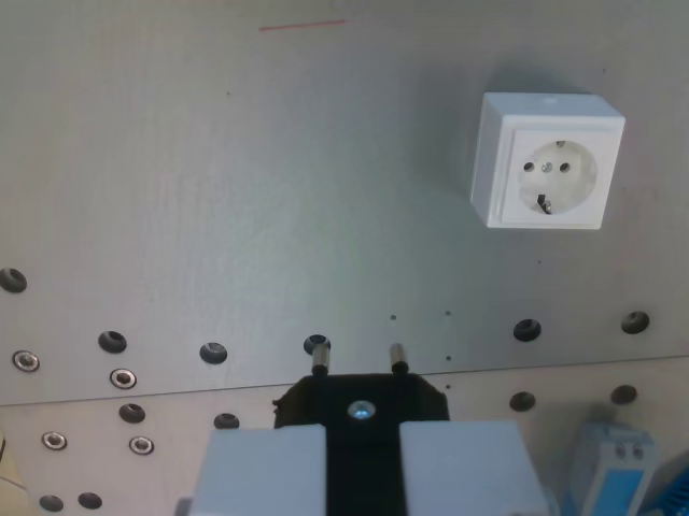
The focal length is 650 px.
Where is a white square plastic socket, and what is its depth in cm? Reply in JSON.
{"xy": [546, 147], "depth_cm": 34.0}
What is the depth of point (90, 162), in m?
0.379
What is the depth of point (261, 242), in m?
0.404
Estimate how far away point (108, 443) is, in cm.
47.9
